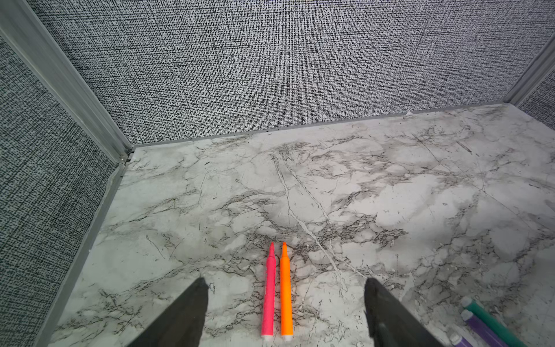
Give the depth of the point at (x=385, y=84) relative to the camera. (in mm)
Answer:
The depth is 546 millimeters.
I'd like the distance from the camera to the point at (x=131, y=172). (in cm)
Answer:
The point at (x=131, y=172) sits about 43.1 centimeters away.
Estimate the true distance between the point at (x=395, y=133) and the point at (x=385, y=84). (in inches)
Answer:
My estimate is 5.5 inches.
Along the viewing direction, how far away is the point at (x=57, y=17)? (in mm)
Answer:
Approximately 345 millimeters.
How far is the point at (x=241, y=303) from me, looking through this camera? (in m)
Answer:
Depth: 0.282 meters.
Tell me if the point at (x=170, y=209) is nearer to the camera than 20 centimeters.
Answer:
no
